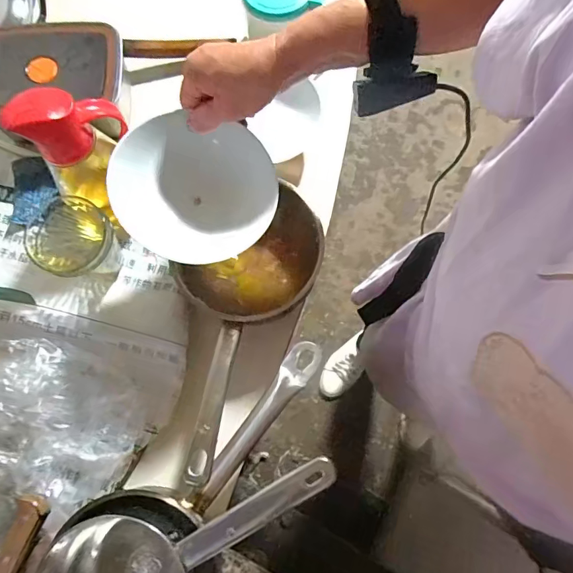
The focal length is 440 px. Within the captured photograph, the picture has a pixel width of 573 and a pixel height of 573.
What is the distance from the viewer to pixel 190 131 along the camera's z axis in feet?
1.366

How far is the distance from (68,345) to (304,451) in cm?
83.8

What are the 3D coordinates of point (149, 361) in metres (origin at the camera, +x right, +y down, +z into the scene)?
(-0.156, 0.085, 0.495)

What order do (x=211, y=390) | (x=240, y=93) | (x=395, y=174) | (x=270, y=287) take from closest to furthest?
(x=240, y=93), (x=211, y=390), (x=270, y=287), (x=395, y=174)

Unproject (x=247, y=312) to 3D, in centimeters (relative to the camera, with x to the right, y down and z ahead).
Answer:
(-4.6, 3.1, 52.0)

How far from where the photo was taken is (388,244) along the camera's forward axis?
129.4cm

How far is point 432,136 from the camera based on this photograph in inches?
56.23

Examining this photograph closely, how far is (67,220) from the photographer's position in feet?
1.816

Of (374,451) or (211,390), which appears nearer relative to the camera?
(211,390)

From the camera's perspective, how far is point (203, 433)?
0.421m

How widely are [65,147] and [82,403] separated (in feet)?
0.877

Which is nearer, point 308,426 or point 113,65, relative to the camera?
point 113,65

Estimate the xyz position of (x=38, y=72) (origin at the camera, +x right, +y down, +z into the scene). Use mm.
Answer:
(-299, -258, 524)

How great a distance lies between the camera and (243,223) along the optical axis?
410 mm

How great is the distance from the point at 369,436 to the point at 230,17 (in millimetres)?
1021

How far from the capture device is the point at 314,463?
39.5 cm

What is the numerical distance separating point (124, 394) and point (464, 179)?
3.921ft

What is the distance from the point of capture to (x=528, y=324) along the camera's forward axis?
0.188 m

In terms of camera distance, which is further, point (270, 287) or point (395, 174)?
point (395, 174)

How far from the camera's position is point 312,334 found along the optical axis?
1238 mm

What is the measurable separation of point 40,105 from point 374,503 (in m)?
1.139

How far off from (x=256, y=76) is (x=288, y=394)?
0.952ft

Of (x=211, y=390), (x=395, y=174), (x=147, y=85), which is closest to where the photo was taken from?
(x=211, y=390)
